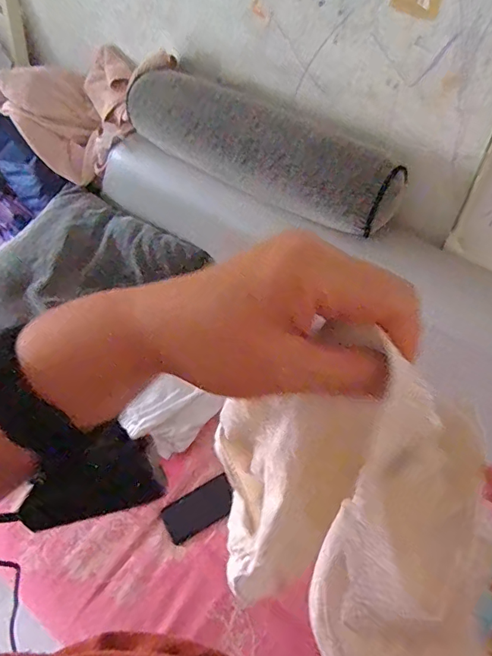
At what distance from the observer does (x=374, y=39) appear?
0.765 meters

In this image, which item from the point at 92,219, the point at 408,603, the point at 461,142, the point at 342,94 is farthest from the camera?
the point at 92,219

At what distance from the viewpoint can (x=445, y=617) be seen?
0.777 feet

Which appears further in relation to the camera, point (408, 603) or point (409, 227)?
point (409, 227)

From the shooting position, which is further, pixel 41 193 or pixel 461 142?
pixel 41 193

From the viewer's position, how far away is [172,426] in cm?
92.4

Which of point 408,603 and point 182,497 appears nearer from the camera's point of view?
point 408,603

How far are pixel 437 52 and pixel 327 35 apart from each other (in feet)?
0.631

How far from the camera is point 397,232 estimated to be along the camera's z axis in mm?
879

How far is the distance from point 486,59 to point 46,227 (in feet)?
3.187

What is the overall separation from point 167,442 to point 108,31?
1022 millimetres

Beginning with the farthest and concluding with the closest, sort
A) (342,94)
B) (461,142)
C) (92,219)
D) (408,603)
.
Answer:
1. (92,219)
2. (342,94)
3. (461,142)
4. (408,603)

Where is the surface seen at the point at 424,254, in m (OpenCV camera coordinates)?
(0.344, -0.141, 0.899)

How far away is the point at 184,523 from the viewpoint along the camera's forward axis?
34.75 inches

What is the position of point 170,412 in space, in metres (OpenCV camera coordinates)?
(-0.153, 0.171, 0.944)

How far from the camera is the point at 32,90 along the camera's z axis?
1166 mm

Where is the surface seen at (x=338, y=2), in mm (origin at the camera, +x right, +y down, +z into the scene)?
(152, -534, 765)

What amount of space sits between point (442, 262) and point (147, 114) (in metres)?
0.683

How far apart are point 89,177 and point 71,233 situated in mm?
164

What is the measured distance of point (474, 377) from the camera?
950 millimetres

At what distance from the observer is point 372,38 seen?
2.514 ft

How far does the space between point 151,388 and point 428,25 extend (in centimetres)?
80.9

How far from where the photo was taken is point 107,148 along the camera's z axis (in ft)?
3.741
